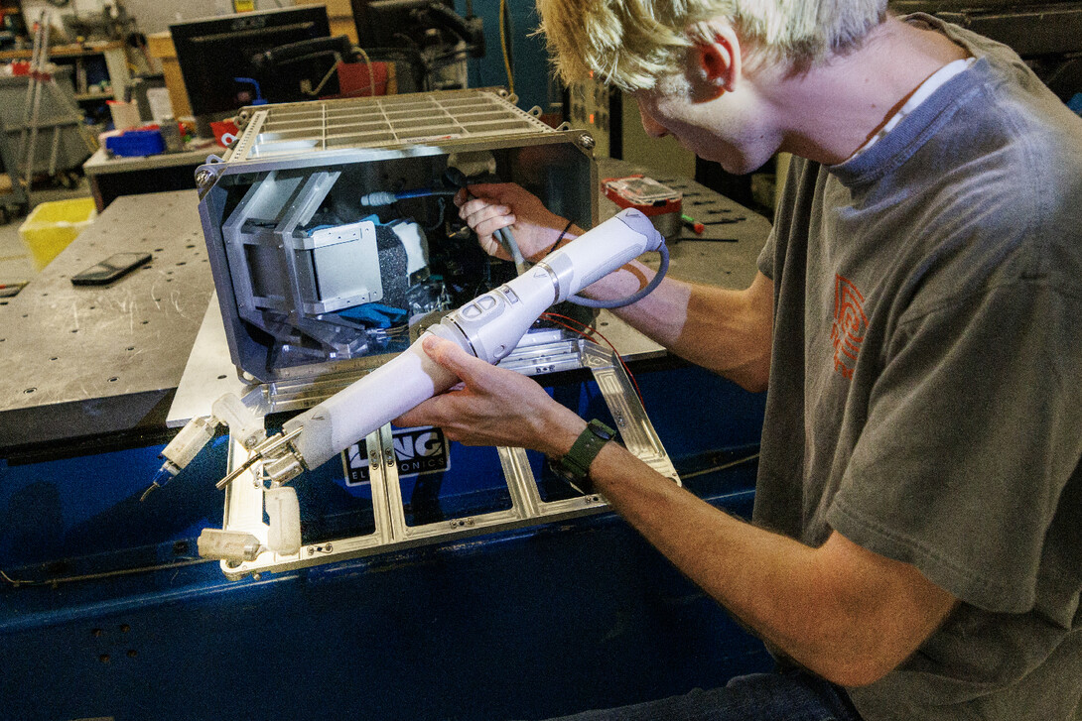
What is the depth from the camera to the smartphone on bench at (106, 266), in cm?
137.7
